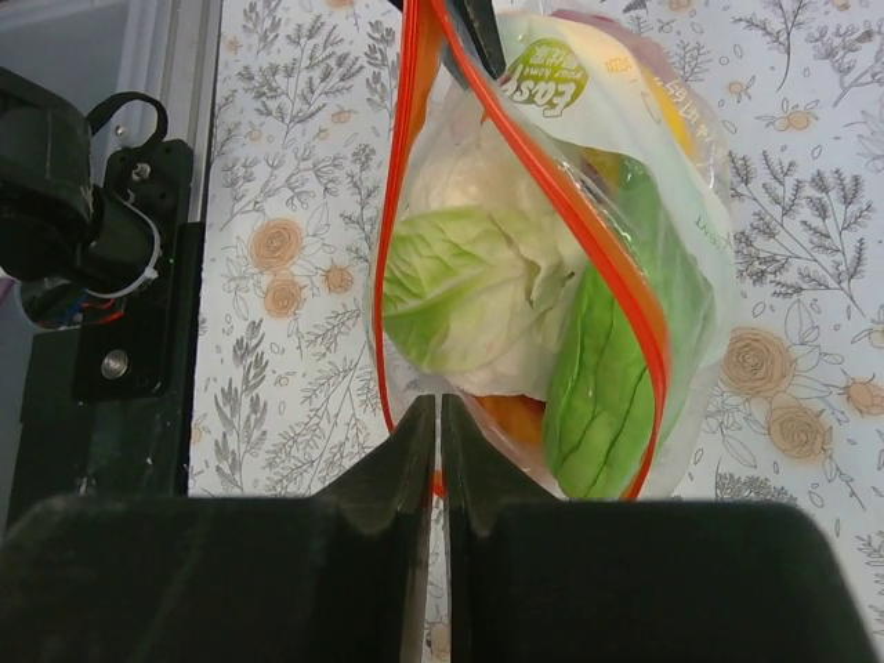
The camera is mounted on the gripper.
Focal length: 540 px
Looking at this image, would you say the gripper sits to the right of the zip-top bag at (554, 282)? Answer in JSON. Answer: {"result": false}
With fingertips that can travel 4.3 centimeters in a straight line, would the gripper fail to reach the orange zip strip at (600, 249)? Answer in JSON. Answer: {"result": true}
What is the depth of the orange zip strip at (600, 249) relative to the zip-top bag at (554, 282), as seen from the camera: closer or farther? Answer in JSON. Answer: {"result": "closer"}
